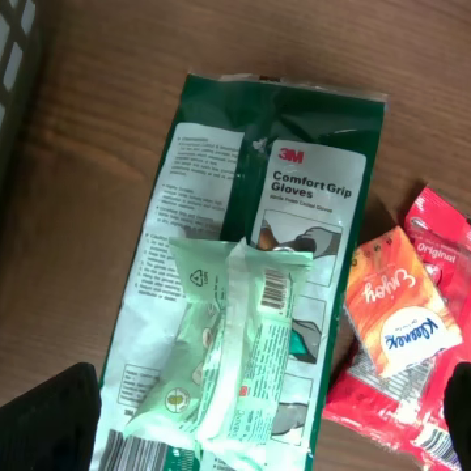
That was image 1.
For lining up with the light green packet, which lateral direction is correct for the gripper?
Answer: left
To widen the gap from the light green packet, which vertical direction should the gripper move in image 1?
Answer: up
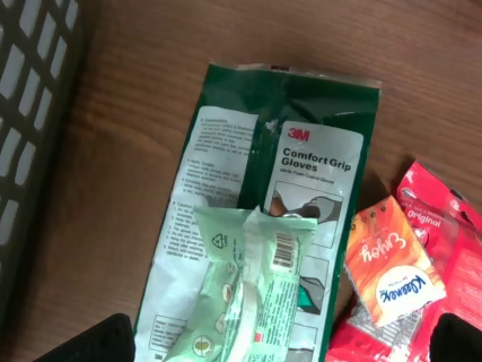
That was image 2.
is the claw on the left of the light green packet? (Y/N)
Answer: N
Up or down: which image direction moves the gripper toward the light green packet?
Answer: down
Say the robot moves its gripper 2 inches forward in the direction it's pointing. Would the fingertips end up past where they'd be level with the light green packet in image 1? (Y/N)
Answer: N
